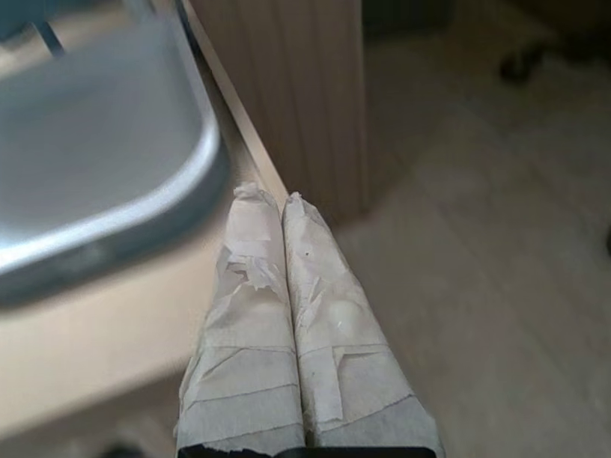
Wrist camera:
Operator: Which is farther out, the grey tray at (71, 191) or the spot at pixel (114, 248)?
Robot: I'd go with the grey tray at (71, 191).
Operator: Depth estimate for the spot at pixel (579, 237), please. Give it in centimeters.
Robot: It's roughly 147.6 centimeters from the lens.
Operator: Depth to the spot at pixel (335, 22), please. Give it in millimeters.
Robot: The camera is 1020 millimeters from the spot at pixel (335, 22).
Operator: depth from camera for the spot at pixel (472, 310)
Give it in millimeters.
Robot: The spot at pixel (472, 310) sits about 1373 millimeters away.
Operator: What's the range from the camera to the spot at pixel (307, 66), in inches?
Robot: It's roughly 42.7 inches from the lens.
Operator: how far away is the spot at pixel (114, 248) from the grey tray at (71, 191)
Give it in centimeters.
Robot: About 14.3 centimeters.
